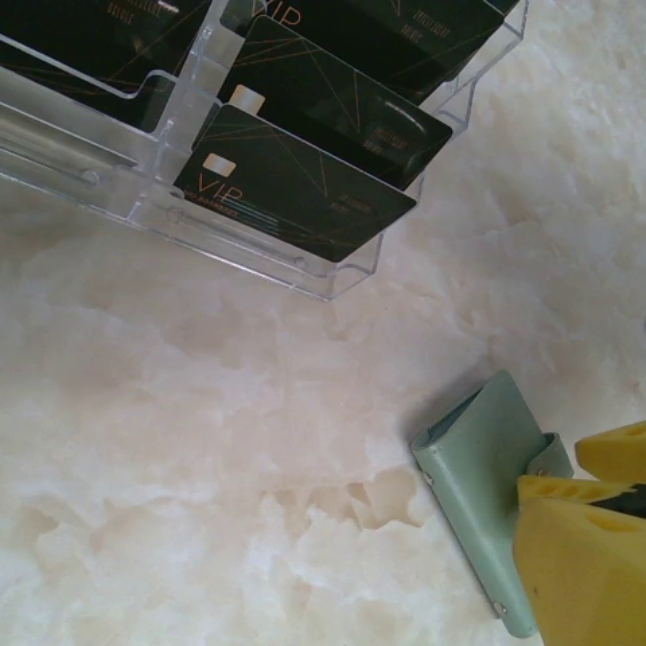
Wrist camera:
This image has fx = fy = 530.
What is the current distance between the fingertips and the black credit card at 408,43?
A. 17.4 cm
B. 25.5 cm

A

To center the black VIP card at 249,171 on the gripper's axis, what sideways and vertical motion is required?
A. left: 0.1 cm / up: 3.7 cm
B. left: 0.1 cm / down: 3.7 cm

A

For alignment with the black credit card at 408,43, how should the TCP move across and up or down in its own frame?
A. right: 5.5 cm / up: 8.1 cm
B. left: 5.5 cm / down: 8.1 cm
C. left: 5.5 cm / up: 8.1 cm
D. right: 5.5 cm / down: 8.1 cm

A

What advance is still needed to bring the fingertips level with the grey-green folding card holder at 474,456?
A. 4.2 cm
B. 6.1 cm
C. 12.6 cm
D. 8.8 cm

C

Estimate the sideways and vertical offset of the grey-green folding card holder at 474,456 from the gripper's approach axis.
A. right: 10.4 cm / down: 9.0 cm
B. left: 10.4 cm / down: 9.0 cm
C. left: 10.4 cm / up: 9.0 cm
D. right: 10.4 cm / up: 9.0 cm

A

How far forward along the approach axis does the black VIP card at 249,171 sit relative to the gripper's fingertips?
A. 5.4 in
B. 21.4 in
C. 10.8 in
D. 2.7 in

A

